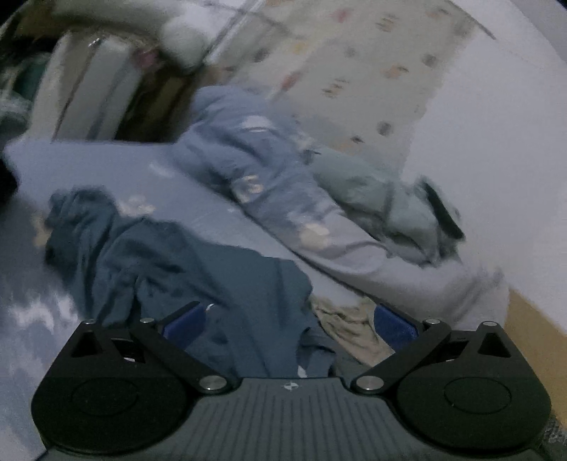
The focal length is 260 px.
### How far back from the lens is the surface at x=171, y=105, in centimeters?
104.1 centimeters.

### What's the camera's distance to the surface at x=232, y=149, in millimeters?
717 millimeters.

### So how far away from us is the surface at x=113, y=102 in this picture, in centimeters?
71.8 centimeters.

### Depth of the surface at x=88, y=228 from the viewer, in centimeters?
25.5 centimeters.

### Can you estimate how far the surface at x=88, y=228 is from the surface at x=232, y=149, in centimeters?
53.1 centimeters.

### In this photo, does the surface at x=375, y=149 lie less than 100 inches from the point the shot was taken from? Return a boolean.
True

